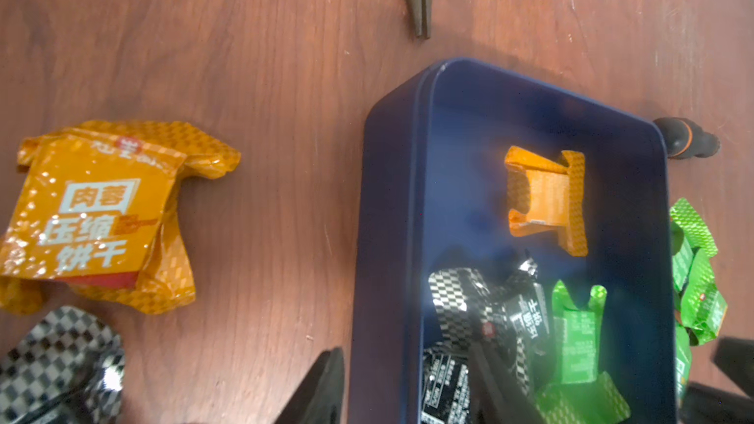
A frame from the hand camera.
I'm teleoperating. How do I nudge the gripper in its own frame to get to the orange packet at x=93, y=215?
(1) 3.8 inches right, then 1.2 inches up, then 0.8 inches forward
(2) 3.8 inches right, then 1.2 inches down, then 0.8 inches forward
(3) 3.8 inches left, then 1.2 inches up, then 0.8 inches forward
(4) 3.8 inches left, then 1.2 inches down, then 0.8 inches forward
(3) 3.8 inches left, then 1.2 inches up, then 0.8 inches forward
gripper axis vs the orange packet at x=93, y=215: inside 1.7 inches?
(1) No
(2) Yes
(1) No
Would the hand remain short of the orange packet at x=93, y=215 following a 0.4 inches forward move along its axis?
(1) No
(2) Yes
(2) Yes
